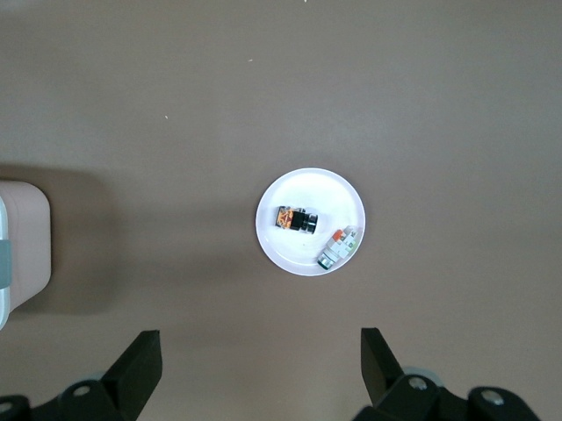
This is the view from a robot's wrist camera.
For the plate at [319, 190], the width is 185 mm.
